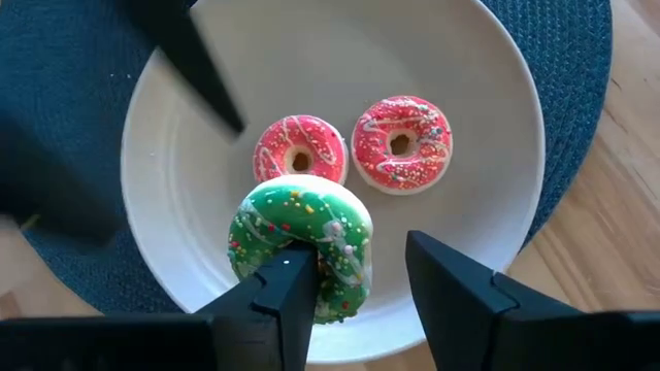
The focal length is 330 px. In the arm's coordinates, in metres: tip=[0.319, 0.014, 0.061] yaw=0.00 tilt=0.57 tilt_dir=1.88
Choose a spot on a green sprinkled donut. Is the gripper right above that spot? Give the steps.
Green sprinkled donut: at (298, 233)
Spot straight below the gripper: (368, 242)
Offset right in the image ≈ -0.017 m
Offset up in the image ≈ 0.002 m
Image right, in the arm's axes = (cos(yaw), sin(yaw)) = (cos(0.00), sin(0.00)) = (1.000, 0.000)
Image up, in the arm's axes = (-sin(yaw), cos(yaw)) = (0.000, 1.000)
Move = offset right × image right + offset up × image up = -0.017 × (1.000, 0.000) + 0.002 × (0.000, 1.000) = (-0.017, 0.002) m
Goal = tip + move = (0.319, 0.014) + (-0.017, 0.002) = (0.302, 0.016) m
Length of the move = √((-0.017)² + 0.002²) = 0.017 m
Lined up (within 0.02 m)? 0.017 < 0.02, so yes
